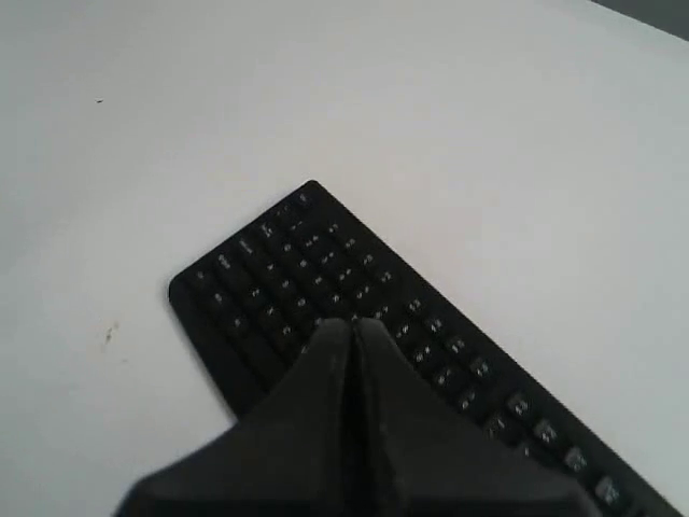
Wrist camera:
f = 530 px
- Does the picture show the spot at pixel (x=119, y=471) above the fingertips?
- no
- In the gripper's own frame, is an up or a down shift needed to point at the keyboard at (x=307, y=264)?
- down
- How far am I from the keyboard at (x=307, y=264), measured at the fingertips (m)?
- 0.256 m
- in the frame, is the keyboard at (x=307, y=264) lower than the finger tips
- no
